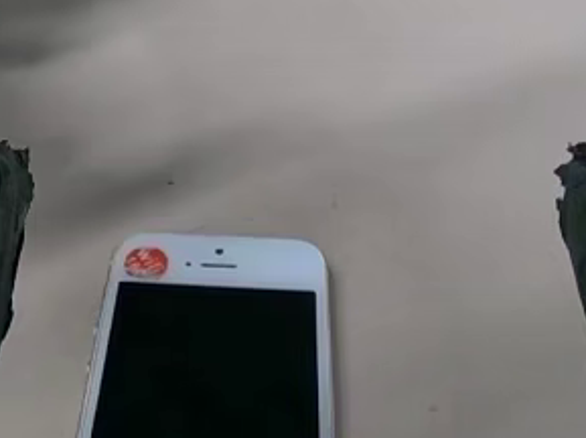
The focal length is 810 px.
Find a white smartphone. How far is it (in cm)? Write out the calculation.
Pixel: (205, 434)
Edges: (80, 419), (335, 419)
Span in the image = 335 - 80 = 255 px
True span ≈ 5.5 cm
Distance = focal length × true span / span in the image = 810 × 5.5 / 255 = 17.5 cm
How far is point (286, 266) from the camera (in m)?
0.20
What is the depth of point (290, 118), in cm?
23.8
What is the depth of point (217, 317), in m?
0.19
